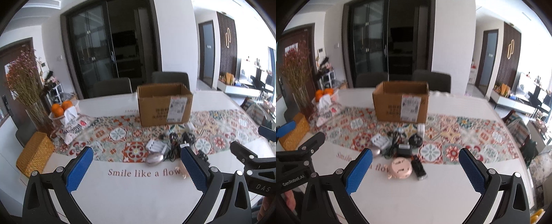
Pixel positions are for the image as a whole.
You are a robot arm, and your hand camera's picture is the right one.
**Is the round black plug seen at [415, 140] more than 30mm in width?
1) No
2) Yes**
2

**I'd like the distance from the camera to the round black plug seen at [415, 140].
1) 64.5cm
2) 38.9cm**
2

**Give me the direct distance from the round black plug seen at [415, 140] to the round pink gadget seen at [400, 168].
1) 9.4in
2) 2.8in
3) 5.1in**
3

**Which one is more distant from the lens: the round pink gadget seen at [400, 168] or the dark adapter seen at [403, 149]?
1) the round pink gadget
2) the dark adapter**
2

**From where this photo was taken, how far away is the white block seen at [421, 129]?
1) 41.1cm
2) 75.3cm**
1

